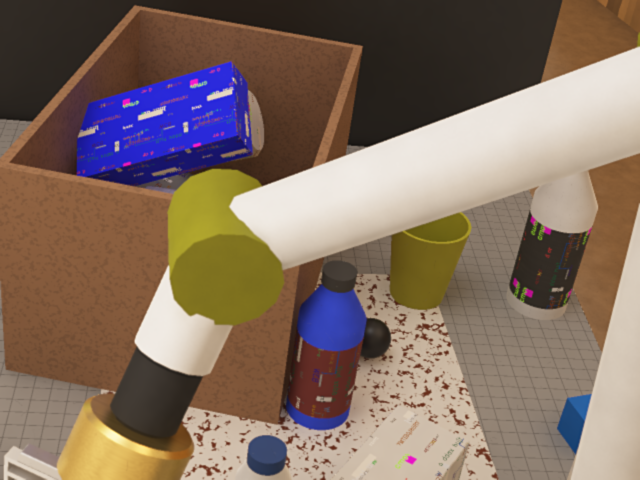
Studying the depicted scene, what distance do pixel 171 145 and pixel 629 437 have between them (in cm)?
55.3

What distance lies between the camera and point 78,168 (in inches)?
39.74

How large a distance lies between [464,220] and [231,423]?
0.343 meters

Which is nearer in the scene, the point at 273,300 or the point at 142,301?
the point at 273,300

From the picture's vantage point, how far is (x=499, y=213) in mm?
1324

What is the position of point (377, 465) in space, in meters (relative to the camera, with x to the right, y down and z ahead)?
(0.046, 0.179, 0.826)

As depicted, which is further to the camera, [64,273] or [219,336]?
[64,273]

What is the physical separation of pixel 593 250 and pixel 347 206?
2.620m

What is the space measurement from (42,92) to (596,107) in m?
1.019

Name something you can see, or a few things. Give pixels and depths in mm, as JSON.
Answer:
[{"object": "cup", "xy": [426, 260], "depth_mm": 1082}, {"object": "ball", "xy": [375, 339], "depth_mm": 1025}]

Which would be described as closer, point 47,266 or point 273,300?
point 273,300

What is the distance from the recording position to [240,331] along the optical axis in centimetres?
90.4

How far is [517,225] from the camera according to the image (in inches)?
51.38

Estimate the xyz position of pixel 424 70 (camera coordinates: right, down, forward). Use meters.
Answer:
(0.138, -0.224, 1.377)

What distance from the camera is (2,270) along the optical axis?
2.982 feet

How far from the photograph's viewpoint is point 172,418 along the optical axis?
58.7 cm

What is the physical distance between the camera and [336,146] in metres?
1.033

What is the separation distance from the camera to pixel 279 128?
1212 millimetres
